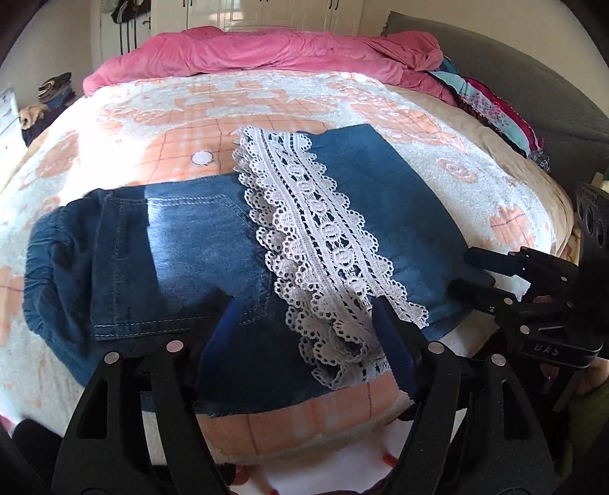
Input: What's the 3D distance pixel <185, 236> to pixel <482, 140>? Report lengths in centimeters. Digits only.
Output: 77.3
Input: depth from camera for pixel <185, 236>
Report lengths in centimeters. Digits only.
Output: 14.1
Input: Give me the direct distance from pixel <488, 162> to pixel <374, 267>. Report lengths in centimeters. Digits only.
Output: 45.5
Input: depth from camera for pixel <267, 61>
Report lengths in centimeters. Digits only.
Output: 61.4
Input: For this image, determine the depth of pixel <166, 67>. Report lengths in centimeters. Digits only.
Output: 49.2
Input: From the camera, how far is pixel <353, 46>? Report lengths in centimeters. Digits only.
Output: 74.5
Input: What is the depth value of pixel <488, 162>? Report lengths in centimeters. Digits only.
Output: 36.6
